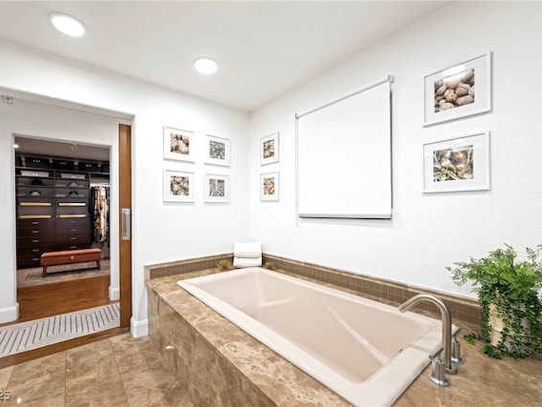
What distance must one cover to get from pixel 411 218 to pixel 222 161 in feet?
6.48

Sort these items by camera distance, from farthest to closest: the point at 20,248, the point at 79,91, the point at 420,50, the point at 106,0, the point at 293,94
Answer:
the point at 20,248 > the point at 293,94 > the point at 79,91 > the point at 420,50 > the point at 106,0

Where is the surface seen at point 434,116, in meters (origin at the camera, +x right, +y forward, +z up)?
(1.01, 1.51, 0.54)

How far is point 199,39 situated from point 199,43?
0.04m

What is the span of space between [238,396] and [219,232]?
1.85 meters

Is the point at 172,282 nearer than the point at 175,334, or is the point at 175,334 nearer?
the point at 175,334

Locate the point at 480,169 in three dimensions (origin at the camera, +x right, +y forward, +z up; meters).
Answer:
(1.15, 1.36, 0.19)

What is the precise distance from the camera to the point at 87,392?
150cm

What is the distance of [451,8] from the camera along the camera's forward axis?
1.45 metres

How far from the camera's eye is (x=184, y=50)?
1.80m

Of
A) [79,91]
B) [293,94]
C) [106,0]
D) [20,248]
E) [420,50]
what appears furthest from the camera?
[20,248]

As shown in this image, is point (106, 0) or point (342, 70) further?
point (342, 70)

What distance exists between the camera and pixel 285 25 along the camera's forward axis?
159 centimetres

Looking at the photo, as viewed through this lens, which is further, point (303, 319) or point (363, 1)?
point (303, 319)

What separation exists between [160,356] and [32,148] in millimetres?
5083

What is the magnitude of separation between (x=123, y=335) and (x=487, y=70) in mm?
3356

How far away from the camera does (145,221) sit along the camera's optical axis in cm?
222

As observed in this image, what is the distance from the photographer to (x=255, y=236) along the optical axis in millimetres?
2943

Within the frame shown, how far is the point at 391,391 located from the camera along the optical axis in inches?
34.9

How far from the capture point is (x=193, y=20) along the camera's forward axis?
1.53 m

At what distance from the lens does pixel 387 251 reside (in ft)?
5.72

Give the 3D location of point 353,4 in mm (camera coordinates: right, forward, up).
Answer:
(491, 1440, 1189)

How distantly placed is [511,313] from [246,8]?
2130 millimetres
